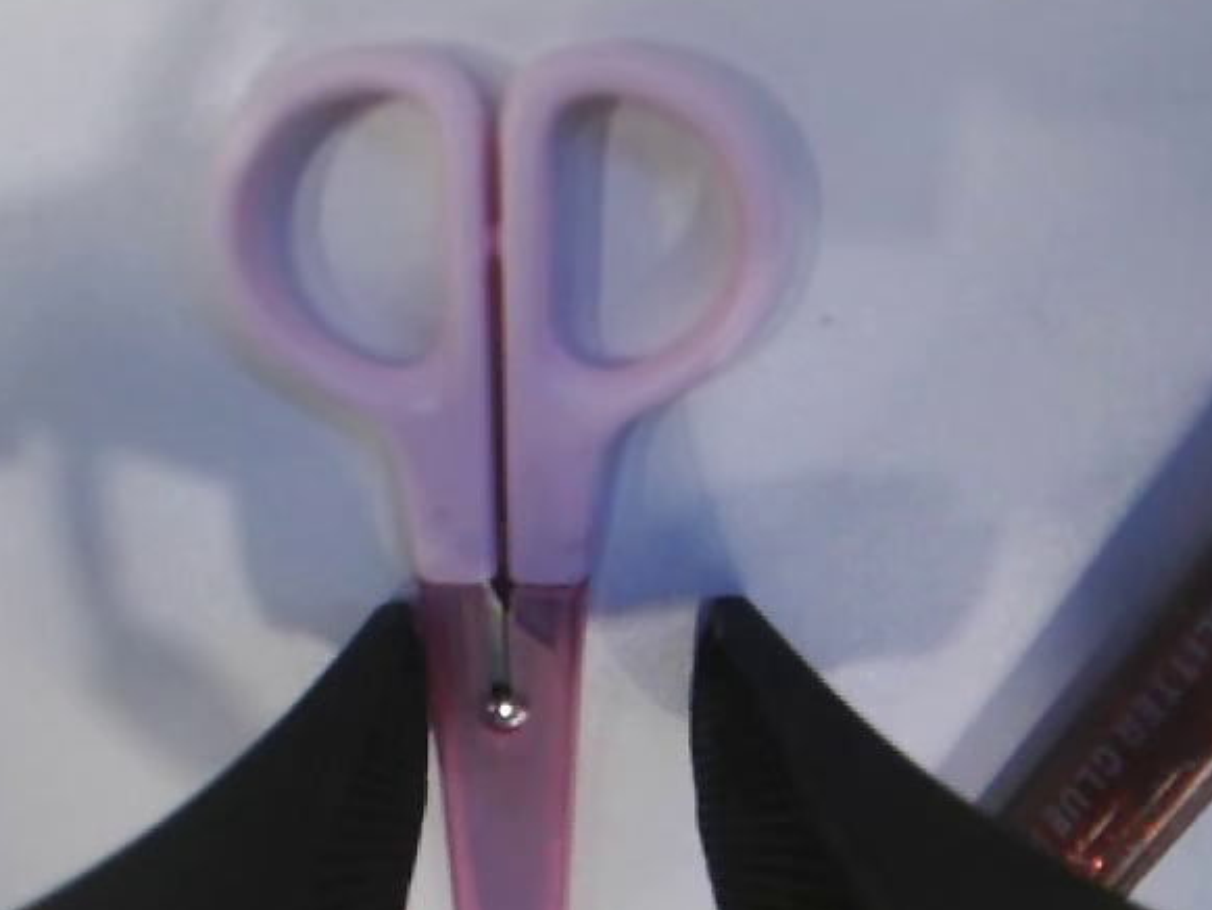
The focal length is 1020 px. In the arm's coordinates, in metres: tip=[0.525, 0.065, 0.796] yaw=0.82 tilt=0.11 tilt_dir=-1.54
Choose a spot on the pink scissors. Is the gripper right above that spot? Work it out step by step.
Pink scissors: pixel (507, 479)
Going straight down, the gripper lands at: (553, 630)
Error right in the picture ~ -0.004 m
Error up in the picture ~ 0.023 m
Picture right, in the arm's axes = (cos(yaw), sin(yaw)) = (cos(0.82), sin(0.82)) = (0.682, 0.731)
Picture up, in the arm's axes = (-sin(yaw), cos(yaw)) = (-0.731, 0.682)
Move = error right * picture right + error up * picture up = -0.004 * (0.682, 0.731) + 0.023 * (-0.731, 0.682) = (-0.020, 0.013) m
Goal = tip + move = (0.525, 0.065) + (-0.020, 0.013) = (0.505, 0.078) m
Distance to move = sqrt((-0.020)**2 + 0.013**2) = 0.024 m
Lined up (within 0.02 m)? 0.024 >= 0.02, so no
